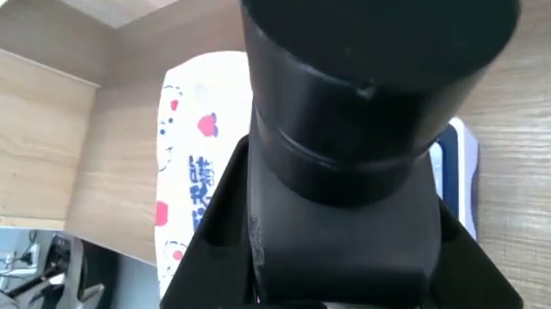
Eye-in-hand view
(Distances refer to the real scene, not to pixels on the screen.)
Measure how far the point at (40, 30) and the point at (84, 256) are from each other. Reply in plain English. -> Best guess: 1.29m.
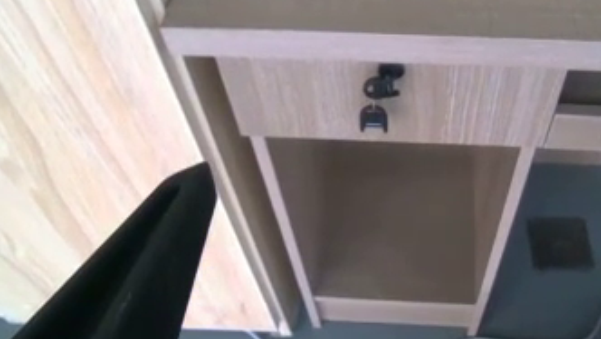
Measure how far the point at (89, 193) and the point at (455, 336) are from each other. Reply in plain English. -> Best guess: 0.61m.
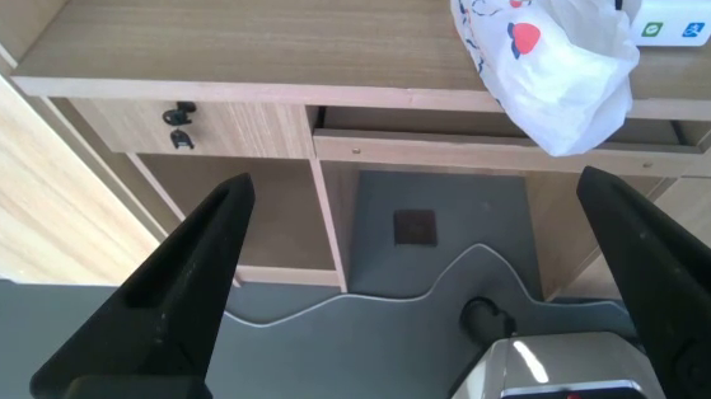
Measure how far the point at (65, 42) and the point at (132, 99) are from each other. Reply in plain English. -> Best guess: 0.10m.
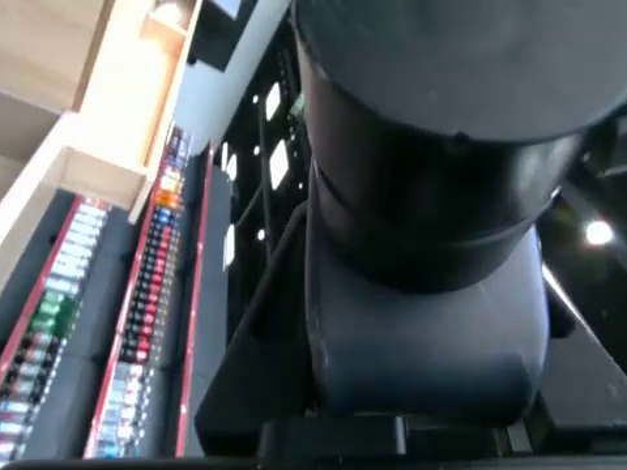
Measure how far the point at (385, 315) and the point at (546, 417) are from each other. Reply in plain English. -> Best guess: 0.03m.
